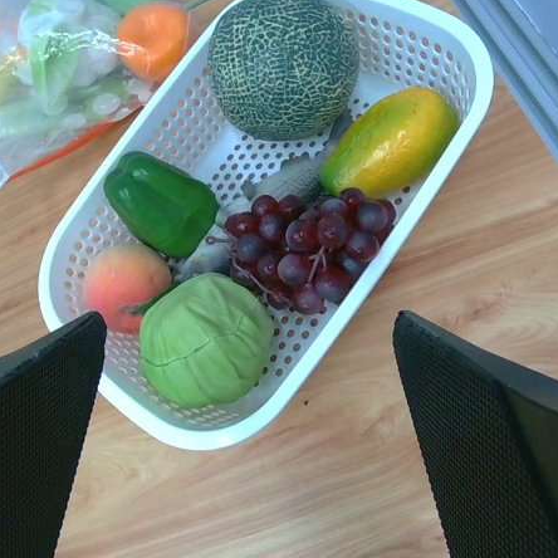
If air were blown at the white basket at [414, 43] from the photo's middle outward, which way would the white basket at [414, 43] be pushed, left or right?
right

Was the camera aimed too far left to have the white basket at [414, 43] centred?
yes

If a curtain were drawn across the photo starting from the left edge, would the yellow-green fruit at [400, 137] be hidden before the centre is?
no

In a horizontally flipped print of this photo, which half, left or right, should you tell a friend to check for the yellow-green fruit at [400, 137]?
left

